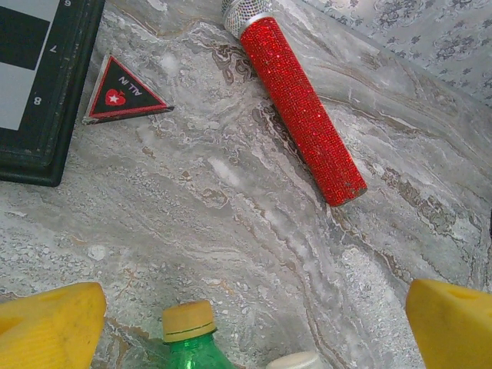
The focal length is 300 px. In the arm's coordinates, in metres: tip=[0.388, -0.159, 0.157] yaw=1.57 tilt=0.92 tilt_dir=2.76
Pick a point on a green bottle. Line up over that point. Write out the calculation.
Green bottle: pixel (188, 324)
Where the gripper would land: (179, 302)
Gap right in the picture ≈ 0.005 m
Gap up in the picture ≈ -0.012 m
Picture right, in the arm's axes = (cos(yaw), sin(yaw)) = (cos(1.57), sin(1.57)) = (0.001, 1.000)
Picture up, in the arm's axes = (-sin(yaw), cos(yaw)) = (-1.000, 0.001)
Move = gap right × picture right + gap up × picture up = 0.005 × (0.001, 1.000) + (-0.012) × (-1.000, 0.001) = (0.012, 0.005) m
Target = tip + move = (0.388, -0.159) + (0.012, 0.005) = (0.400, -0.154) m
Distance to move = √(0.012² + 0.005²) = 0.013 m
Already lined up (within 0.02 m)? 0.013 < 0.02, so yes
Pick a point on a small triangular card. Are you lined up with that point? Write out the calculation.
Small triangular card: pixel (121, 96)
Where the gripper would land: (179, 302)
Gap right in the picture ≈ -0.053 m
Gap up in the picture ≈ 0.149 m
Picture right, in the arm's axes = (cos(yaw), sin(yaw)) = (cos(1.57), sin(1.57)) = (0.001, 1.000)
Picture up, in the arm's axes = (-sin(yaw), cos(yaw)) = (-1.000, 0.001)
Move = gap right × picture right + gap up × picture up = -0.053 × (0.001, 1.000) + 0.149 × (-1.000, 0.001) = (-0.149, -0.053) m
Target = tip + move = (0.388, -0.159) + (-0.149, -0.053) = (0.239, -0.212) m
Distance to move = √((-0.149)² + (-0.053)²) = 0.158 m
Lined up (within 0.02 m)? 0.158 ≥ 0.02, so no
